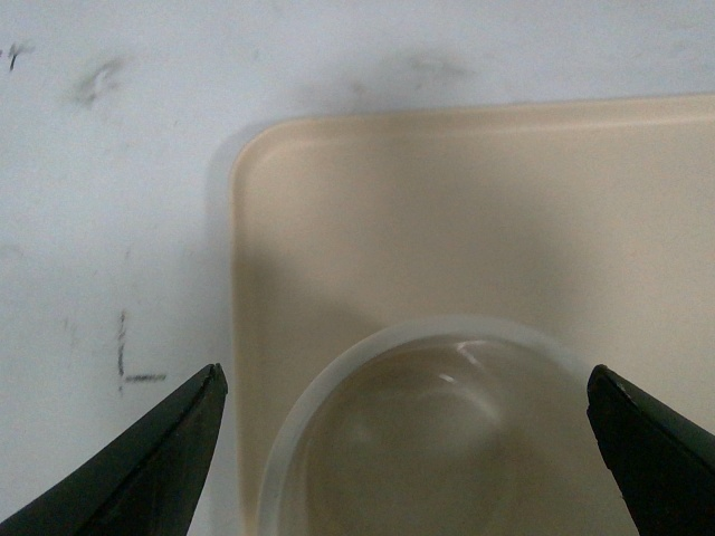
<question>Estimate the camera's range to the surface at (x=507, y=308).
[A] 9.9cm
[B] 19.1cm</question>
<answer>B</answer>
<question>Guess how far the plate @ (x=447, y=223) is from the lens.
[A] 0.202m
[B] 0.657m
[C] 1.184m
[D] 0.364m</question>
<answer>A</answer>
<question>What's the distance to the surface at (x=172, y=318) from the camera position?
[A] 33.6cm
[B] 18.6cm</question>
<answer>B</answer>
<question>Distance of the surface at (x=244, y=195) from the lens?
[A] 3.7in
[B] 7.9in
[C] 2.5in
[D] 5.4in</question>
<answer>B</answer>
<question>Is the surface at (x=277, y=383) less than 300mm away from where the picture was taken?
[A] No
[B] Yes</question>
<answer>B</answer>
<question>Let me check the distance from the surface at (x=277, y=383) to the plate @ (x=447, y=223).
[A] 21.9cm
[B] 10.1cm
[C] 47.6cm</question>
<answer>B</answer>
